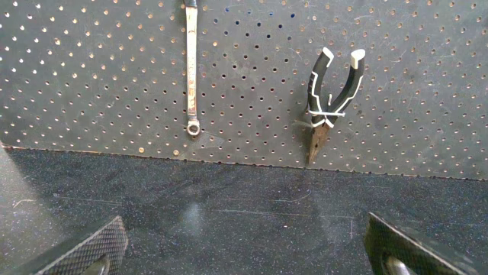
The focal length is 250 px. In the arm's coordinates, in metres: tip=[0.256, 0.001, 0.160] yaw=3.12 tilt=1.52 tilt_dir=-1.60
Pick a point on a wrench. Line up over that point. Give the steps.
Wrench: pixel (191, 69)
Where the gripper would land: below the picture
Gap right in the picture ≈ -0.075 m
Gap up in the picture ≈ 0.243 m
Picture right, in the arm's axes = (cos(yaw), sin(yaw)) = (cos(3.12), sin(3.12)) = (-1.000, 0.022)
Picture up, in the arm's axes = (-sin(yaw), cos(yaw)) = (-0.022, -1.000)
Move = gap right × picture right + gap up × picture up = -0.075 × (-1.000, 0.022) + 0.243 × (-0.022, -1.000) = (0.070, -0.245) m
Target = tip + move = (0.256, 0.001) + (0.070, -0.245) = (0.326, -0.244) m
Length of the move = √(0.070² + (-0.245)²) = 0.255 m
Already lined up (within 0.02 m)? 0.255 ≥ 0.02, so no
